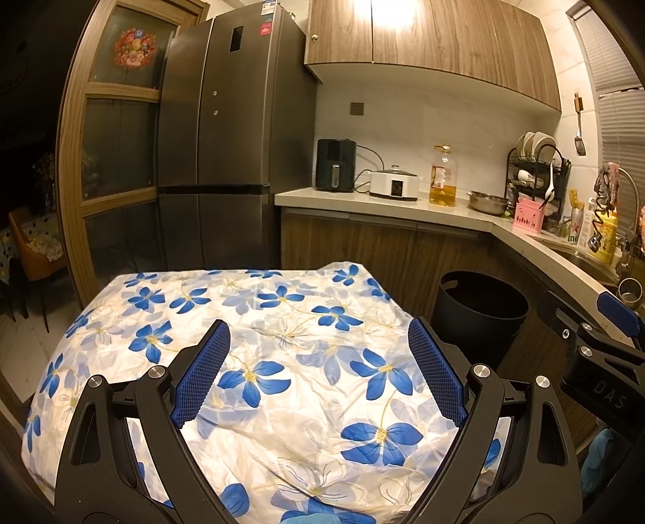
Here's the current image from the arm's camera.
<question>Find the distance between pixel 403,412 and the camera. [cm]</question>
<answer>Maybe 27.3 centimeters.</answer>
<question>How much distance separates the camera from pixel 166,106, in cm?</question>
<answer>Somewhere near 96.0 centimeters.</answer>
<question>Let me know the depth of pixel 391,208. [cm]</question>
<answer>I'd estimate 98.0 centimeters.</answer>
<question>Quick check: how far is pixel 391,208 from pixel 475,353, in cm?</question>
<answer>roughly 71.3 centimeters</answer>
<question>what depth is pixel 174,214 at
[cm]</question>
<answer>I'd estimate 115.0 centimeters.</answer>
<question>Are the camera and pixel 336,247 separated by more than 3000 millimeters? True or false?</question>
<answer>False.</answer>
